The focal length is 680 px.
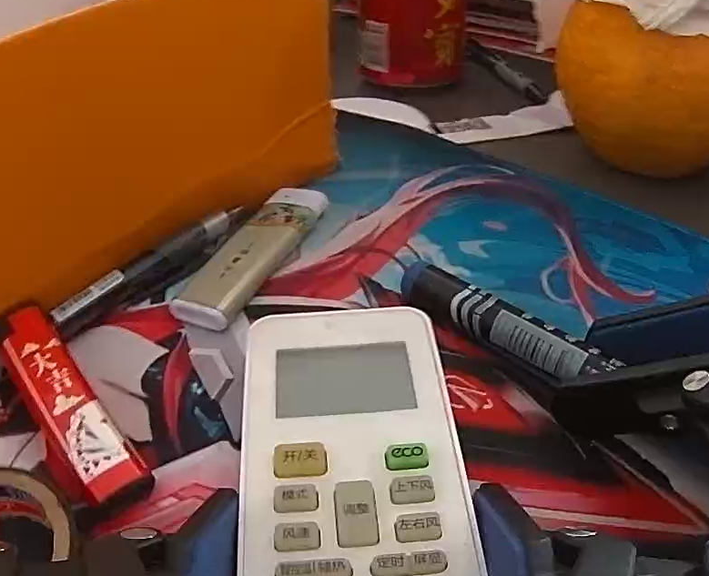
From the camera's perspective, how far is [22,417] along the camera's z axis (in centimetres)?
19.3

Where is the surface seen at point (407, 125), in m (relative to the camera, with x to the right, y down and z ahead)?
(0.027, -0.085, 0.346)

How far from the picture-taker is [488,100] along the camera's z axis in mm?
382

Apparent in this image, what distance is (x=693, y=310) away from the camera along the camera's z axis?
0.550 ft

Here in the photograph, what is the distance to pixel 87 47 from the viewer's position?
189 millimetres

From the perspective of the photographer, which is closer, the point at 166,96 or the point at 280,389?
the point at 280,389

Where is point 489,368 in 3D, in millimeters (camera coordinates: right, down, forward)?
(42, 25, 206)

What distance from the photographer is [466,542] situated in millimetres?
133

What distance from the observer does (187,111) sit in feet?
0.751

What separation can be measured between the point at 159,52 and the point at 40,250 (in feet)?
0.248

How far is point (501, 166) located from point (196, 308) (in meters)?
0.163

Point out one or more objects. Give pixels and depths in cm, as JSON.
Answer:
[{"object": "silver lighter", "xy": [249, 257], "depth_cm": 24.0}, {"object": "red lighter", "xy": [76, 412], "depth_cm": 17.5}, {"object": "white air-conditioner remote", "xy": [354, 494], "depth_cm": 14.4}]

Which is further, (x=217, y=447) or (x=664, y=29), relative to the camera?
(x=664, y=29)

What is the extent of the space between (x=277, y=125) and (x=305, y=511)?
6.72 inches

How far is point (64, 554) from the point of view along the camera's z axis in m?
0.138

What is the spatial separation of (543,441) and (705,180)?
202mm

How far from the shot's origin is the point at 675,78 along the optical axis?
0.254 meters

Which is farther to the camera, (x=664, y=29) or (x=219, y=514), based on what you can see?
(x=664, y=29)
